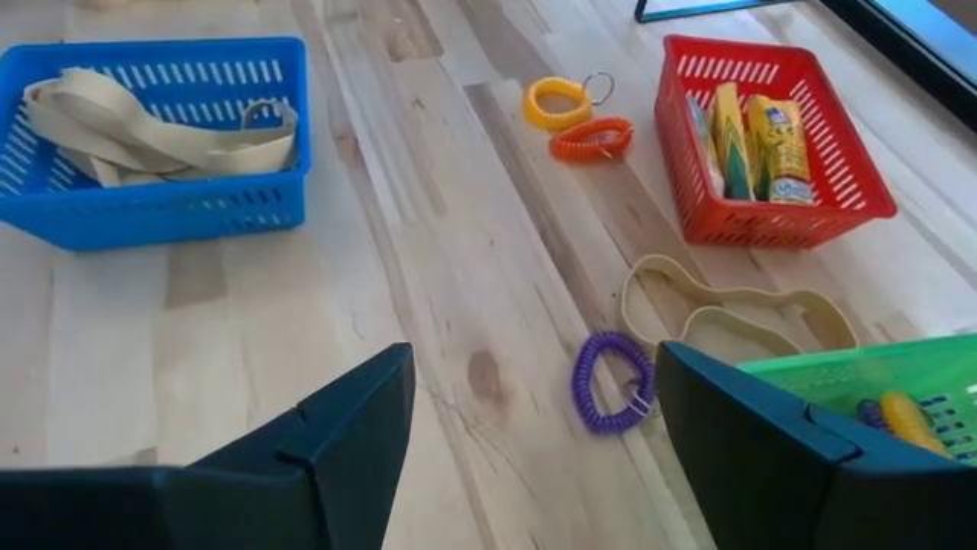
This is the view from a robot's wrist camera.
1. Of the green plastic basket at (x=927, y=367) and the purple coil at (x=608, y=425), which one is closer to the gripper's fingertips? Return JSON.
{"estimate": "purple coil"}
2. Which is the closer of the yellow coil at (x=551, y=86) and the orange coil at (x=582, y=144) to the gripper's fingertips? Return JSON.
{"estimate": "orange coil"}
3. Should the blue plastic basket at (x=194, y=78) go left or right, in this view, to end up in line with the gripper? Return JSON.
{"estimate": "right"}
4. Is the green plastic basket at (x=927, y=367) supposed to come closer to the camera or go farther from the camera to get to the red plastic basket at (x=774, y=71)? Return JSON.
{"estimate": "farther"}
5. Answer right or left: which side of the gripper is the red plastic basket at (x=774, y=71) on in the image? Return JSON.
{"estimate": "right"}
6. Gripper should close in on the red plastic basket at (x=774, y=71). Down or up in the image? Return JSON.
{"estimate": "up"}
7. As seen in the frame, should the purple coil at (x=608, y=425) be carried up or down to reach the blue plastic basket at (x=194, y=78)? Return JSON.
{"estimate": "up"}
